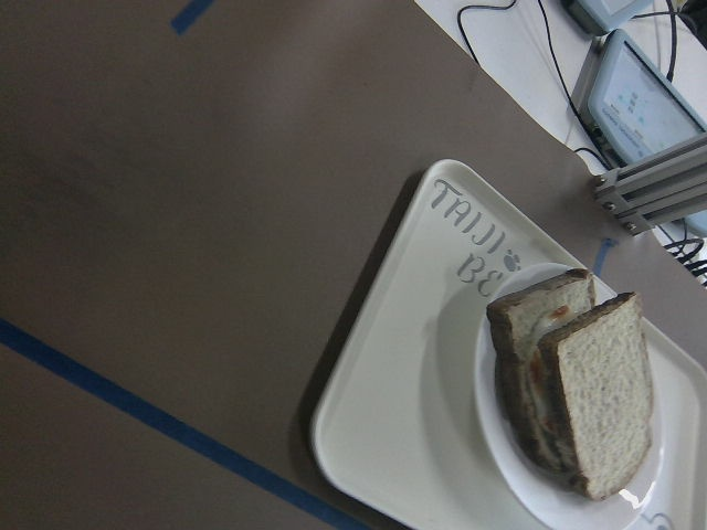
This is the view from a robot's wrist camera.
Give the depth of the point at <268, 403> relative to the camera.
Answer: 29.7 centimeters
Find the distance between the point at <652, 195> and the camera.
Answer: 48.1 centimeters
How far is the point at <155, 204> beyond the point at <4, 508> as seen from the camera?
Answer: 6.5 centimeters
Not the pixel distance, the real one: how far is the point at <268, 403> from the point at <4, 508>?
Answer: 13.1 centimeters
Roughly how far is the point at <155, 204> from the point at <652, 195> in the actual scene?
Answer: 43.7 centimeters
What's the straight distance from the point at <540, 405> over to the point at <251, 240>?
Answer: 22.6 centimeters
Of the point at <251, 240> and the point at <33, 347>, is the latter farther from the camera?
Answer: no
